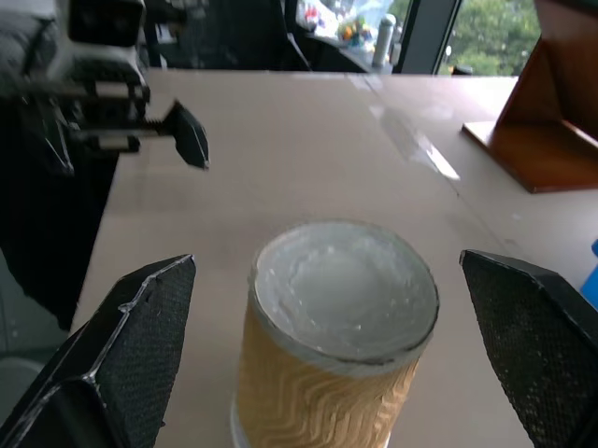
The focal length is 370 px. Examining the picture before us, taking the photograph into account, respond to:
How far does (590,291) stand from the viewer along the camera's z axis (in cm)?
30.5

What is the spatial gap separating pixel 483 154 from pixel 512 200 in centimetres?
10.0

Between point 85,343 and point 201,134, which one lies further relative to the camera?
point 201,134

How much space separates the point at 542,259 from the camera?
0.341 m

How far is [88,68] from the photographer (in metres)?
0.231

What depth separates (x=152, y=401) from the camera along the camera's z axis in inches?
2.83

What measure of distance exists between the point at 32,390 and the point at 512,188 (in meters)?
0.484

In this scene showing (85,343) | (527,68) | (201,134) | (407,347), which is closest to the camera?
(85,343)

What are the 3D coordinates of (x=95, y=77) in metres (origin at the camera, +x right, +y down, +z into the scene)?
(-0.127, -0.094, 0.234)

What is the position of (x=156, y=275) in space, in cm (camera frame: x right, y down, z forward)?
(-2.9, 1.1, 7.8)

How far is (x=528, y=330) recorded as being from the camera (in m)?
0.073

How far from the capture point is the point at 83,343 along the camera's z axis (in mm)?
61

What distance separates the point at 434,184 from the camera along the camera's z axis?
0.420 m

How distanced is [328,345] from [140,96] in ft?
0.729

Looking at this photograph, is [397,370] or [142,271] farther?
[397,370]

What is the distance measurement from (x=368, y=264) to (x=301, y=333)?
0.042 metres

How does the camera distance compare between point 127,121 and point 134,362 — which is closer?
point 134,362

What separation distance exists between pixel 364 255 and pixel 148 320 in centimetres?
9.3

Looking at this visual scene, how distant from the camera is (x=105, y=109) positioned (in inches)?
9.22

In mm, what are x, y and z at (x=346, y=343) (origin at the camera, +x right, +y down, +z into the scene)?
(16, 38, 116)

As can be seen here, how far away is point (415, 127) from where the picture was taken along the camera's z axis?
0.521 meters

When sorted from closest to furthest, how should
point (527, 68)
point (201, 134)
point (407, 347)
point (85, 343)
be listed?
1. point (85, 343)
2. point (407, 347)
3. point (201, 134)
4. point (527, 68)

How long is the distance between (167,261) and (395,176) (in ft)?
1.228
